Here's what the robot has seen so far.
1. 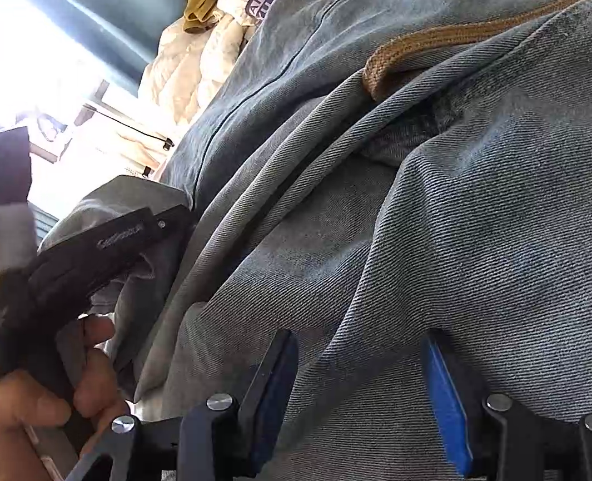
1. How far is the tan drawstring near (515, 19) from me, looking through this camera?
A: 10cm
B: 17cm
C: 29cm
A: 10cm
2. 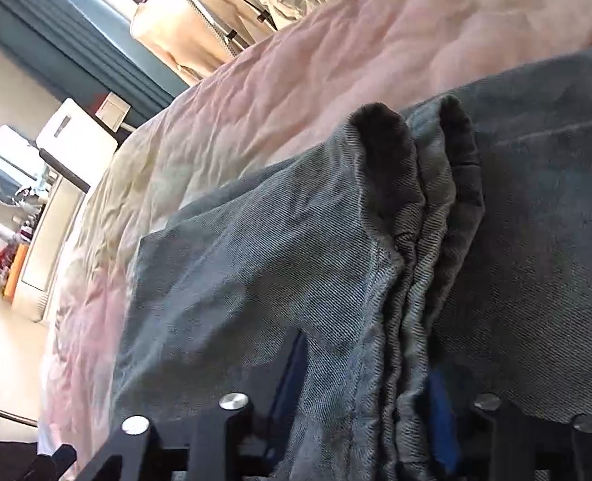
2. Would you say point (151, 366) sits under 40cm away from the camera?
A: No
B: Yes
B: Yes
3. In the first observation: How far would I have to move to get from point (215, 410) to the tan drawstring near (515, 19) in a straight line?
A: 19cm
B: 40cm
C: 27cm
A: 19cm
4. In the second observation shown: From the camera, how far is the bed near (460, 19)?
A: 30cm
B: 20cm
B: 20cm
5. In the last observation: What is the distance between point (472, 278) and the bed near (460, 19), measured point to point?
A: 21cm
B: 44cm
A: 21cm
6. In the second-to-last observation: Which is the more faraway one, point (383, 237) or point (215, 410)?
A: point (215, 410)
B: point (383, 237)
B: point (383, 237)
